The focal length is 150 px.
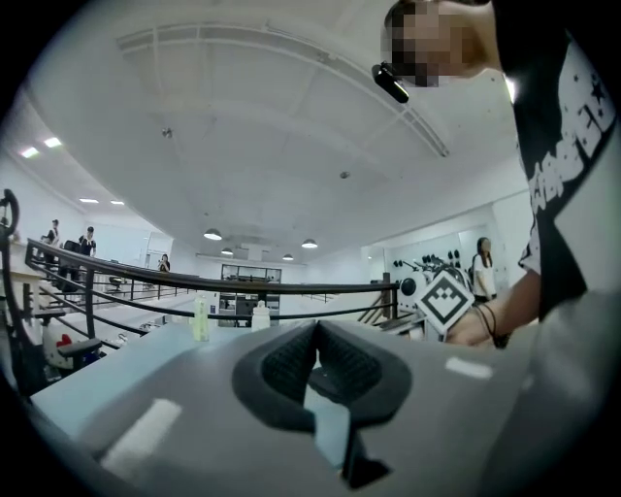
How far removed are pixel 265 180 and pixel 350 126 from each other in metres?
2.377

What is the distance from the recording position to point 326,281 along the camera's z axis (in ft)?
19.757

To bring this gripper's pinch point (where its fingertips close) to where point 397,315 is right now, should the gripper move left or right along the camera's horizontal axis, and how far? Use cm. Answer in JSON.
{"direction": "right", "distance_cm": 93.5}

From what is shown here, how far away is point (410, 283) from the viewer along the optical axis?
1234 mm

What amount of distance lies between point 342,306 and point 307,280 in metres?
4.544

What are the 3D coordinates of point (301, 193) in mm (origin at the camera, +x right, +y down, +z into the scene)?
(-363, -1589, 4079)

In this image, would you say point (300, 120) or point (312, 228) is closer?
point (300, 120)

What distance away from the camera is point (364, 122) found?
2.011 metres

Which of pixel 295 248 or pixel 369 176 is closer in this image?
pixel 369 176

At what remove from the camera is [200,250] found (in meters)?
5.346

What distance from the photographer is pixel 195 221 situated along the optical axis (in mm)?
4336

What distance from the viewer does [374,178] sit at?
11.101 feet

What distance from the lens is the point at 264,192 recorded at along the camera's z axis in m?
3.963

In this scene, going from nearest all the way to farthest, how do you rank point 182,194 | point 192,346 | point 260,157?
point 192,346 < point 260,157 < point 182,194

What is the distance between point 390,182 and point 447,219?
1.735 metres

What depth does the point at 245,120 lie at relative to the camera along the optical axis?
1923 millimetres

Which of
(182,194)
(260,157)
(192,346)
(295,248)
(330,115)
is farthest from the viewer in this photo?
(295,248)

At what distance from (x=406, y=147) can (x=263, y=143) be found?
2.884 metres

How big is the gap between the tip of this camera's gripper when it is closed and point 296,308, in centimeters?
831.8

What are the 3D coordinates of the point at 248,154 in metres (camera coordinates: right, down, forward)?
(-1.392, -2.011, 2.679)

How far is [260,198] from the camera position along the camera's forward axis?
4.198 m

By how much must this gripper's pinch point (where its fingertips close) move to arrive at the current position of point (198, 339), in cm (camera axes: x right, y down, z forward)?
(-50.0, 33.5, 35.9)

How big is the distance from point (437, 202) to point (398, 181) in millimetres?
1181

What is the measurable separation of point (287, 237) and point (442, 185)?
6.047 meters

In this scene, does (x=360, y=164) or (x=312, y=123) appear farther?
(x=360, y=164)

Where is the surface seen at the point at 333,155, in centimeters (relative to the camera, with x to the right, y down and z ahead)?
(41.4, -197.8, 280.4)

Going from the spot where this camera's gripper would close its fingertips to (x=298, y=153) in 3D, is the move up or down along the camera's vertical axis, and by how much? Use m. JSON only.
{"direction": "up", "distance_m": 2.049}
